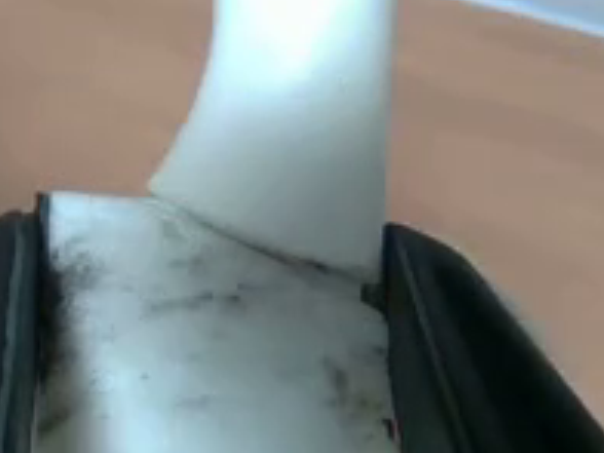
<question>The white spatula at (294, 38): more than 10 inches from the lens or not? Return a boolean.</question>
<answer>False</answer>
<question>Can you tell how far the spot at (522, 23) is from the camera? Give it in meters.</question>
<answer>0.760 meters</answer>
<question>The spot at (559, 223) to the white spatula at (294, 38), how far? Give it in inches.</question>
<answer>20.1 inches</answer>
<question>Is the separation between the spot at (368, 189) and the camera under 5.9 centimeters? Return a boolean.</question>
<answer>False</answer>
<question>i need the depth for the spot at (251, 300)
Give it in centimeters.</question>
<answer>13.3 centimeters</answer>
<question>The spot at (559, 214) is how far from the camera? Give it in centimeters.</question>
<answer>63.1 centimeters</answer>
